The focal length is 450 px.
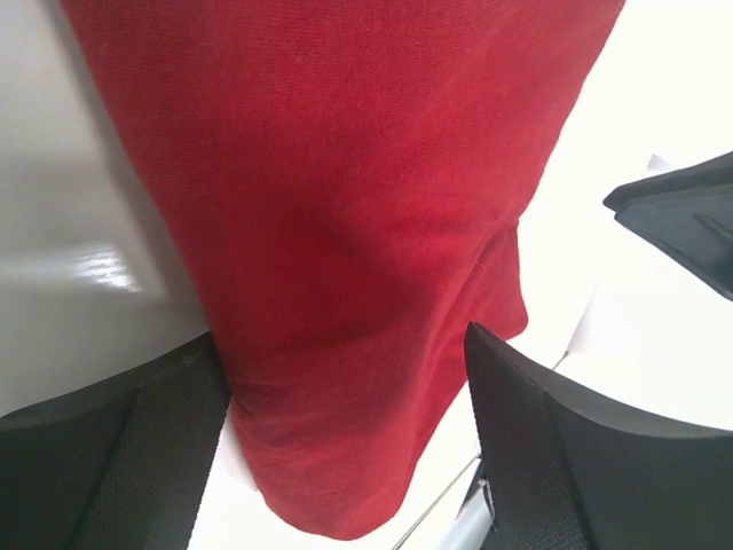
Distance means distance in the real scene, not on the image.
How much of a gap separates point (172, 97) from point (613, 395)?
3.066 feet

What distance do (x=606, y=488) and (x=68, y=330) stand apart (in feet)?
0.377

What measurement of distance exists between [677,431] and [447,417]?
1.129ft

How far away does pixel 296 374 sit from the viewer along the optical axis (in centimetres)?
13.6

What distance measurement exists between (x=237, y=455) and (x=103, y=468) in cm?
11.2

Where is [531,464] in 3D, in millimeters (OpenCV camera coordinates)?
(33, 36, 88)

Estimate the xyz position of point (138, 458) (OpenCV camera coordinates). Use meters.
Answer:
(-0.044, 0.034, 0.085)

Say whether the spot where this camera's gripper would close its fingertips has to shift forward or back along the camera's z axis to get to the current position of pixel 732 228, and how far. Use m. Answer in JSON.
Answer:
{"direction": "forward", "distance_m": 0.078}

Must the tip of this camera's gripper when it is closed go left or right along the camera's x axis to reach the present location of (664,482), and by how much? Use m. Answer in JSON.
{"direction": "right", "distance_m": 0.041}

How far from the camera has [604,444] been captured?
0.062 meters

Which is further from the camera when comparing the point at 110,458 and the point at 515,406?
the point at 515,406

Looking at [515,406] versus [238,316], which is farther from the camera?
[238,316]

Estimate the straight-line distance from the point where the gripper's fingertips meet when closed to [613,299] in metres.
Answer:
0.785

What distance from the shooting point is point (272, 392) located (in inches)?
5.33

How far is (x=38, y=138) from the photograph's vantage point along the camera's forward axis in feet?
0.284

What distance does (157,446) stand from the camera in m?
0.093

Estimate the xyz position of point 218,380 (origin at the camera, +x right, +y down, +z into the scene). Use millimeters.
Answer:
(-43, 30, 130)

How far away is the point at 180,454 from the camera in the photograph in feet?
0.344

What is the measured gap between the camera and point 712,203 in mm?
221

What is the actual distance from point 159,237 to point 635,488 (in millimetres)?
111

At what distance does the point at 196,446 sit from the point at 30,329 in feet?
0.154

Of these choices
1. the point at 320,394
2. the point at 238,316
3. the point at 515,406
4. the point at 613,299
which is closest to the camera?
the point at 515,406

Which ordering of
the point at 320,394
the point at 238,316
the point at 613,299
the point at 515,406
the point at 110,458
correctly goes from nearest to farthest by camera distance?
the point at 110,458 < the point at 515,406 < the point at 238,316 < the point at 320,394 < the point at 613,299

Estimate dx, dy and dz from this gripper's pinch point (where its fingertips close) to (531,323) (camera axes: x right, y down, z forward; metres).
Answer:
(0.192, 0.033, 0.356)

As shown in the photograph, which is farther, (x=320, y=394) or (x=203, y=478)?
(x=320, y=394)

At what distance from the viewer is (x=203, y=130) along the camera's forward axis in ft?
0.296

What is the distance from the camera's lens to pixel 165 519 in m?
0.097
